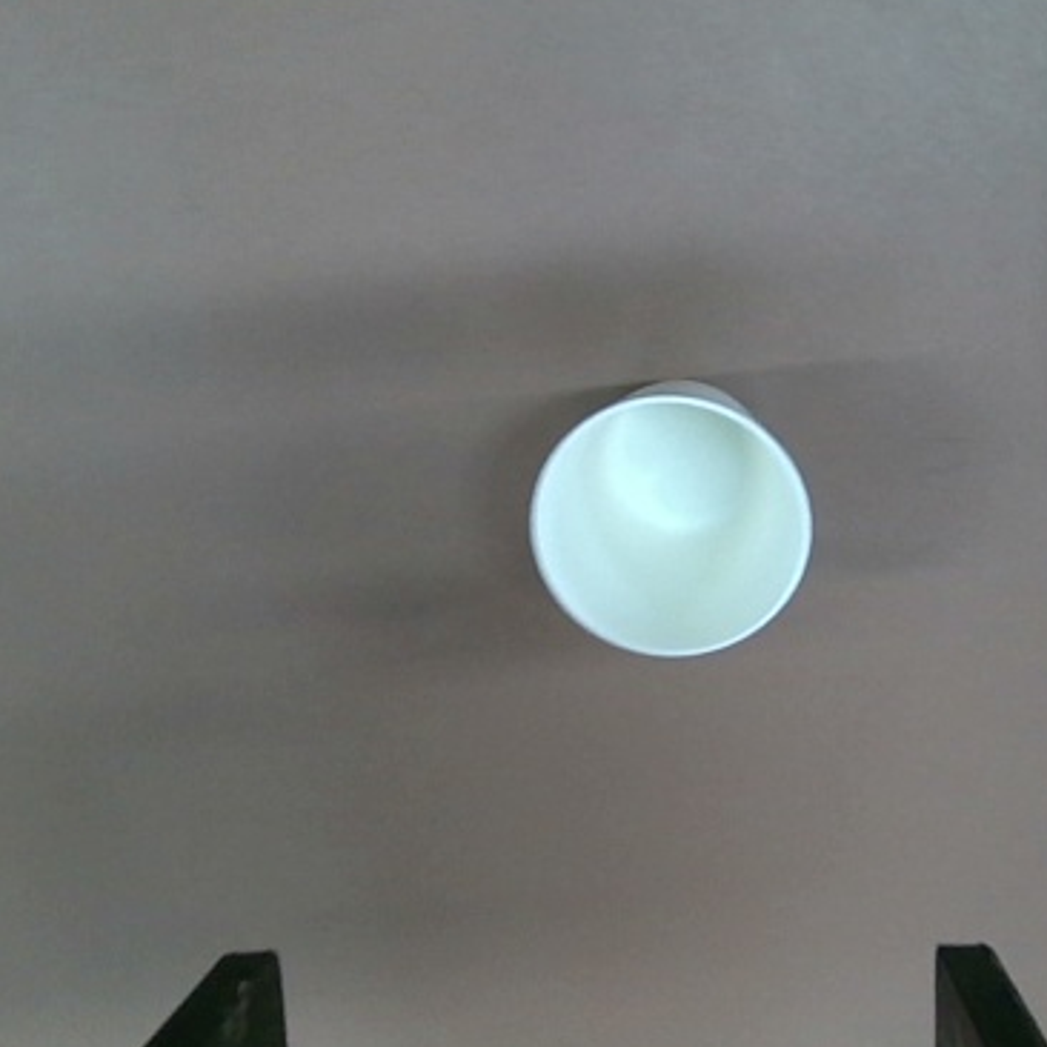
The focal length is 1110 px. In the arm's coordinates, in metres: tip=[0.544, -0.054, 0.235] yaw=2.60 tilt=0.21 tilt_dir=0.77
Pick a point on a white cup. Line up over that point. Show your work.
White cup: pixel (670, 527)
Where the gripper would land: (677, 533)
Error right in the picture: about -0.002 m
Error up in the picture: about 0.001 m
Picture right, in the arm's axes = (cos(yaw), sin(yaw)) = (cos(2.60), sin(2.60)) = (-0.857, 0.516)
Picture up, in the arm's axes = (-sin(yaw), cos(yaw)) = (-0.516, -0.857)
Move = error right * picture right + error up * picture up = -0.002 * (-0.857, 0.516) + 0.001 * (-0.516, -0.857) = (0.001, -0.002) m
New position = tip + move = (0.544, -0.054) + (0.001, -0.002) = (0.545, -0.056) m
Distance to move = sqrt(0.001^2 + (-0.002)^2) = 0.002 m
Lined up already (within 0.02 m)? 0.002 < 0.02, so yes
